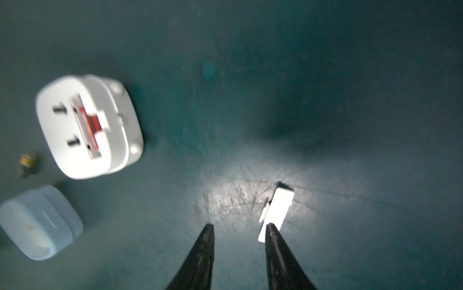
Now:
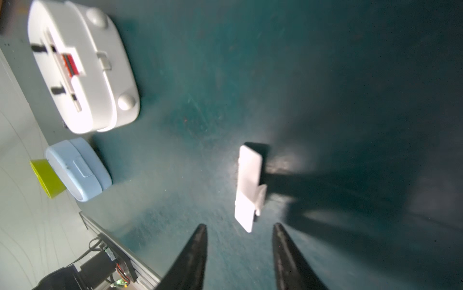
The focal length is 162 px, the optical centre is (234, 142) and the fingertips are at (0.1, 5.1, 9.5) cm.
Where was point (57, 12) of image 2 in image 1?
[91, 87]
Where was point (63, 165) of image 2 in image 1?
[30, 218]
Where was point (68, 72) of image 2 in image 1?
[89, 128]
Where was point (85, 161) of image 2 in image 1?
[57, 209]
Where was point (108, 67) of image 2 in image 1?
[125, 123]
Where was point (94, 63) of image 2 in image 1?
[116, 121]
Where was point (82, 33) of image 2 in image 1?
[108, 99]
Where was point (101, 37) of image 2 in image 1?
[120, 101]
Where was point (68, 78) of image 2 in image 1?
[87, 133]
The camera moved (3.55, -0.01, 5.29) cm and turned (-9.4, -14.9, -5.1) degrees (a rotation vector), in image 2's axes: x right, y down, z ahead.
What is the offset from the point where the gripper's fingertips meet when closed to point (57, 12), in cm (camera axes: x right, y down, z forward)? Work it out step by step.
Match in image 1: (91, 87)
Lens distortion: small
With the camera's turn undone = (91, 87) rotated by (9.4, 14.9, 5.1) degrees = (152, 58)
Disparity in x = 152 - 57 = 95 px
Pixels from centre = 152 - 234 = -82 px
Depth = (focal length * move right - pixels from centre * move ahead) / disparity = (162 * 3.55 - (-82) * 5.29) / 95 = (575.1 - (-433.78)) / 95 = 1008.88 / 95 = 10.6 cm
Right of the camera ~ -11.6 cm
Down from the camera ~ -7.9 cm
Offset = (right, down, depth) - fingertips = (-11.6, -7.9, 10.6) - (0.1, 5.1, 9.5) = (-11.7, -13.0, 1.1) cm
Between the fingers? no
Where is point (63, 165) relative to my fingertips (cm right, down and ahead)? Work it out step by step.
Match in image 1: (30, 218)
Lens distortion: small
With the camera's turn undone = (30, 218) rotated by (9.4, 14.9, 5.1) degrees = (116, 163)
Disparity in x = 116 - 63 = 53 px
Pixels from centre = 116 - 234 = -118 px
Depth = (focal length * move right - pixels from centre * move ahead) / disparity = (162 * 3.55 - (-118) * 5.29) / 53 = (575.1 - (-624.22)) / 53 = 1199.32 / 53 = 22.6 cm
Right of the camera ~ -23.9 cm
Down from the camera ~ 3.0 cm
Offset = (right, down, depth) - fingertips = (-23.9, 3.0, 22.6) - (0.1, 5.1, 9.5) = (-24.0, -2.1, 13.1) cm
Between the fingers? no
